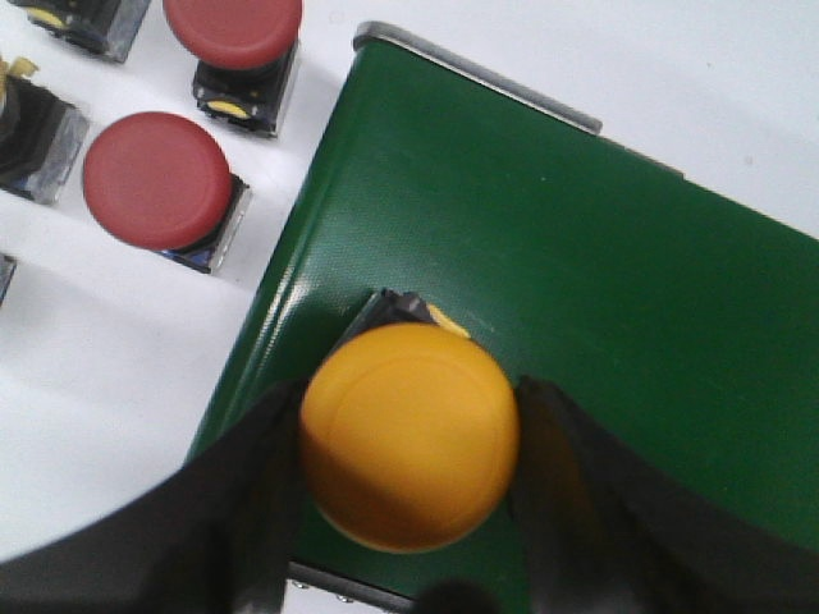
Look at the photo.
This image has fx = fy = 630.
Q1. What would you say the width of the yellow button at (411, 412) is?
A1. 1.5 inches

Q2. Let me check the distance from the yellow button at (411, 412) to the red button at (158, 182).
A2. 4.1 inches

